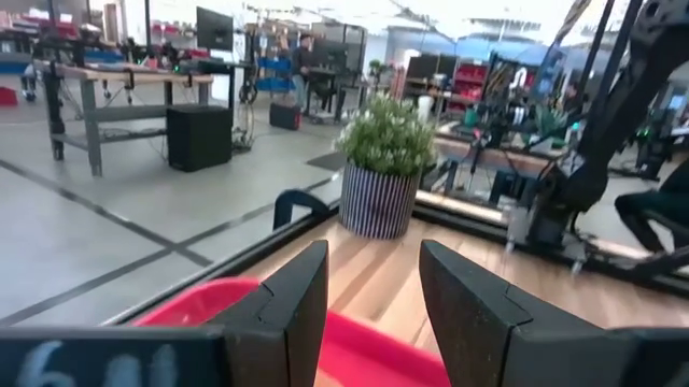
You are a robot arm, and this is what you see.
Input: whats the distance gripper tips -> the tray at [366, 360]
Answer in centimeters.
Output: 27.8
